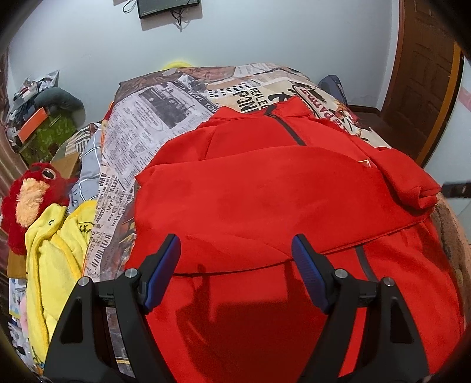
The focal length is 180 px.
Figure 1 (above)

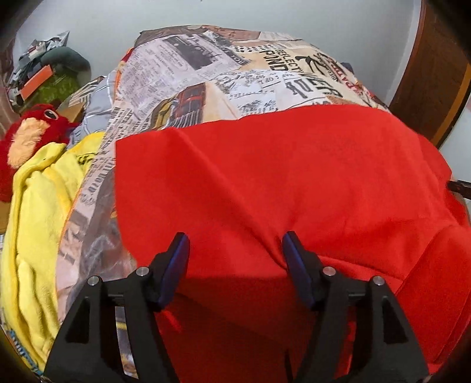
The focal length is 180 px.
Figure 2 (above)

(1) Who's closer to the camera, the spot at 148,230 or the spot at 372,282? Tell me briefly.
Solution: The nearer one is the spot at 372,282.
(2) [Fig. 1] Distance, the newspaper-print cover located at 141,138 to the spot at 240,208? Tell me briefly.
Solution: Around 29.6 cm.
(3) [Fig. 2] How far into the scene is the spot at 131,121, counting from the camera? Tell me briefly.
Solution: I'd say 26.3 cm.
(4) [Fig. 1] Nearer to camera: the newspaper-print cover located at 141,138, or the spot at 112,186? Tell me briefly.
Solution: Should be the spot at 112,186.
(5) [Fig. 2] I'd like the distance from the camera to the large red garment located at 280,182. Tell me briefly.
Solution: Maybe 12.3 cm.
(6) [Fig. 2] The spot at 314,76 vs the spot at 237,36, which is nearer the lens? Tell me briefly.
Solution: The spot at 314,76, by the look of it.
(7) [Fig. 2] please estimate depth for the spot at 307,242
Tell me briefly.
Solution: 10.5 cm or so.
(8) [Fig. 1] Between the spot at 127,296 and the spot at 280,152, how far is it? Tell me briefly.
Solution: Around 22.6 cm.
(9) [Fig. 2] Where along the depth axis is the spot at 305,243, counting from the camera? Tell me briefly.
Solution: Looks like 10.6 cm.
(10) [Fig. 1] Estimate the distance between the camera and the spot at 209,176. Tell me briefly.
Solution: Estimated at 24.2 cm.
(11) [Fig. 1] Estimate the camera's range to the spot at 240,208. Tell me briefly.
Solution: About 20.4 cm.
